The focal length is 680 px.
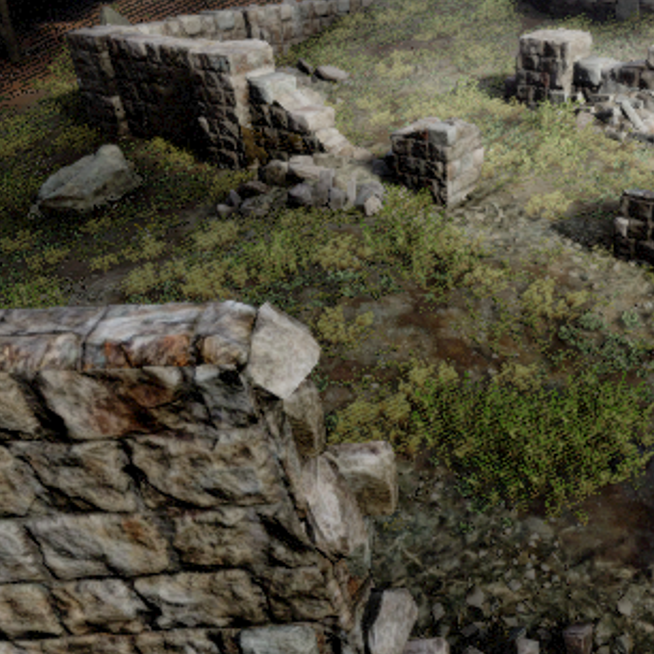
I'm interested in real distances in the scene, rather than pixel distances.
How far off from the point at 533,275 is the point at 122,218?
8.99 metres

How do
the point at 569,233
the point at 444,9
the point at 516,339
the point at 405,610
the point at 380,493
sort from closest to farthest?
the point at 380,493 → the point at 405,610 → the point at 516,339 → the point at 569,233 → the point at 444,9

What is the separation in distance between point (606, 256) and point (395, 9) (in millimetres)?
16461

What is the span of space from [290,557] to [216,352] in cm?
112

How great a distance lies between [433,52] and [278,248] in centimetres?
1197

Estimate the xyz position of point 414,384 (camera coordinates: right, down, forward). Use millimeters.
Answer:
(1248, 814, 9271)

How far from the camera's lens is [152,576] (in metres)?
3.29

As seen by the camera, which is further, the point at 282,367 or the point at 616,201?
the point at 616,201

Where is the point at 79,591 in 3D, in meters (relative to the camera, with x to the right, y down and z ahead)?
(-1.14, 1.27, 3.37)

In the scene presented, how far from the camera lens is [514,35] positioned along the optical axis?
2066cm

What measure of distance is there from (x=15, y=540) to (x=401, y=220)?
952 cm

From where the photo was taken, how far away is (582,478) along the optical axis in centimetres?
755

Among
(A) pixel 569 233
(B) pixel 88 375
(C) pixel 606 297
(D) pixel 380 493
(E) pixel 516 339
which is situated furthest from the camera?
(A) pixel 569 233

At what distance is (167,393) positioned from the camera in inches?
108

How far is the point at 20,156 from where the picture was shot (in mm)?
19209

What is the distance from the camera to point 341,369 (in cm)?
961

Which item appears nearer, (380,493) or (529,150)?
(380,493)

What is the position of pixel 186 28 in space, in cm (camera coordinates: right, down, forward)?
(-357, -798, 2018)

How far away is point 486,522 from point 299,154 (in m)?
10.3

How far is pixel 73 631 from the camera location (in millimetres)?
3541

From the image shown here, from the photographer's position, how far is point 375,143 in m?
16.4

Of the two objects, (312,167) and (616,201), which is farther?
(312,167)

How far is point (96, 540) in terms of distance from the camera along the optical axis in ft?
10.4
